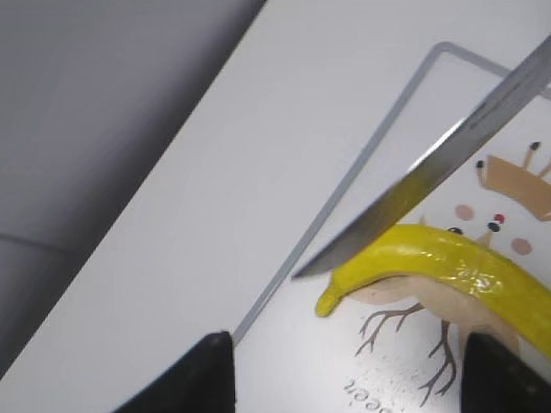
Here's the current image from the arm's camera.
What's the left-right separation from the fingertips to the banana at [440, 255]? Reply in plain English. The sideways correction needed to align the end effector with the banana at [440, 255] is 6cm to the right.
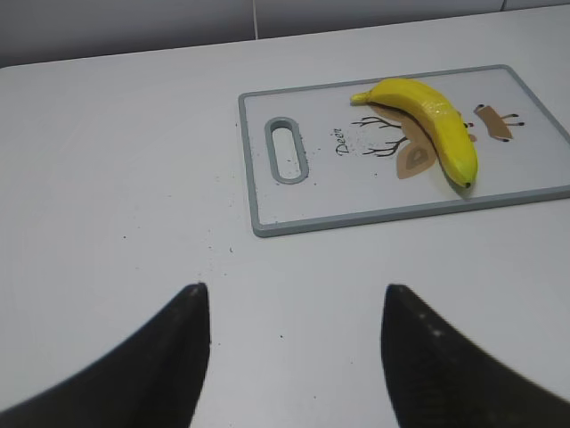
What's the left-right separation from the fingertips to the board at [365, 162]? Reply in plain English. The sideways correction needed to align the end effector with the board at [365, 162] is 8cm to the right.
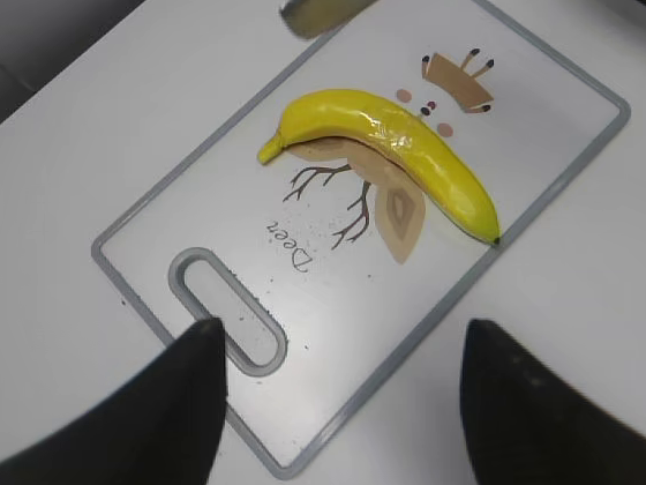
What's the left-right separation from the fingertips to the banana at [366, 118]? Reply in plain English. The sideways correction needed to align the end effector with the banana at [366, 118] is 2cm to the right.
